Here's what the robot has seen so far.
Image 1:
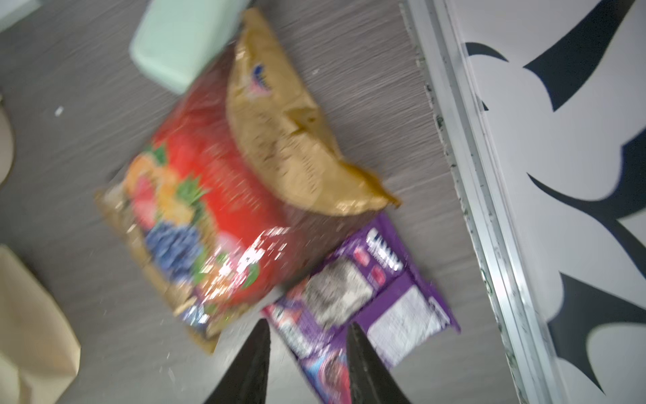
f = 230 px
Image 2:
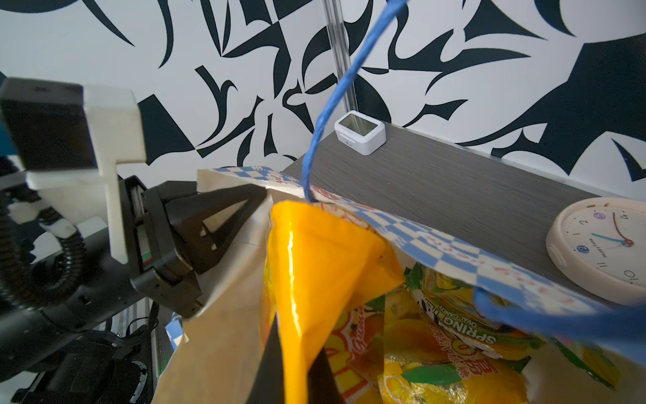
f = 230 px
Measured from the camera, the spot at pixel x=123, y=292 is 16 cm away.
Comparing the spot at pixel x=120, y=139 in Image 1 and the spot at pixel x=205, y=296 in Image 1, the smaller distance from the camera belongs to the spot at pixel x=205, y=296 in Image 1.
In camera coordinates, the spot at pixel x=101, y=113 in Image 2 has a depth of 10 cm.
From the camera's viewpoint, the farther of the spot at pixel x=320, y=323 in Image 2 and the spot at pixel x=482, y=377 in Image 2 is the spot at pixel x=482, y=377 in Image 2.
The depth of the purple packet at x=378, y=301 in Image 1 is 22 cm.
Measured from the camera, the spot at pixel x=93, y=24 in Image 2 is 39 cm away.
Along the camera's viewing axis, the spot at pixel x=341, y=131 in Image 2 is 60 cm out.
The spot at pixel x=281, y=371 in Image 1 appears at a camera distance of 27 cm.
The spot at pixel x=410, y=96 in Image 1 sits 22 cm from the camera.
